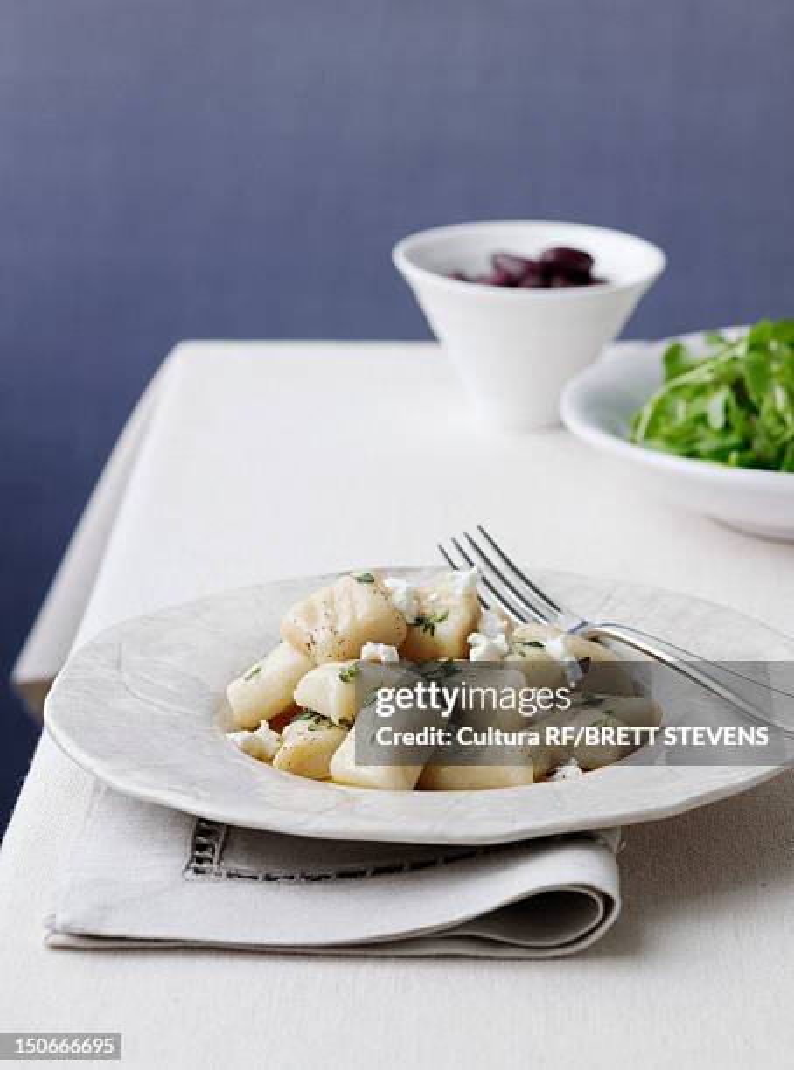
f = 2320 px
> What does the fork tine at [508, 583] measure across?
0.3 centimeters
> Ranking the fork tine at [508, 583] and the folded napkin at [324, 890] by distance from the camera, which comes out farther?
the fork tine
